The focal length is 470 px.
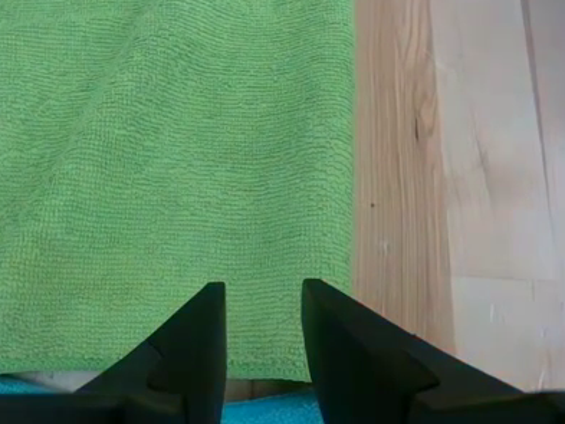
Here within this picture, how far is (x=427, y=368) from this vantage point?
2.62 inches

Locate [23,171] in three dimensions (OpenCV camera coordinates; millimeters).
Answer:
(-106, -17, 179)

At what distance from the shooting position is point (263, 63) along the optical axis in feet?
0.68

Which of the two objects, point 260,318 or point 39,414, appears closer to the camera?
point 39,414

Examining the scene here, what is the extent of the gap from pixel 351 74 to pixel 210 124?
0.208 feet

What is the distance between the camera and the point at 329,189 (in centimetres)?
18.7

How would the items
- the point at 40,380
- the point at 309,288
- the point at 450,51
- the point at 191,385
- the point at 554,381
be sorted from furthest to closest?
the point at 450,51
the point at 554,381
the point at 40,380
the point at 309,288
the point at 191,385

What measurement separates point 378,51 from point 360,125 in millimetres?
40

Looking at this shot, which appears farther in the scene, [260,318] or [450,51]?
[450,51]

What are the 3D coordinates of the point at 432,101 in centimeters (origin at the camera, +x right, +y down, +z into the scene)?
(6.4, -4.9, 21.6)

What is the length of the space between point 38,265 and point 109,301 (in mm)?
32

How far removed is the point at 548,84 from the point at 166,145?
17.3 cm

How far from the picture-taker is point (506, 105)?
22.0cm

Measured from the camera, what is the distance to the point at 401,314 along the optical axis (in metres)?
0.18

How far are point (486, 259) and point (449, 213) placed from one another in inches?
0.90

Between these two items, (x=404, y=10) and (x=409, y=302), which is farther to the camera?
(x=404, y=10)

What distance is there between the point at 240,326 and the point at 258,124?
0.08m

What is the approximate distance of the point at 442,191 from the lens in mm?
203

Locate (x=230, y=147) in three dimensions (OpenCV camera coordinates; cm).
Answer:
(-2.2, -2.7, 19.4)

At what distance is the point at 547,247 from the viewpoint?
7.95 inches

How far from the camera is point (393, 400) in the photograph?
63 mm

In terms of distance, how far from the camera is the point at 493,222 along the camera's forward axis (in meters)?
0.20

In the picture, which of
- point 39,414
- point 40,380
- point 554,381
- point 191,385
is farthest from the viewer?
point 554,381
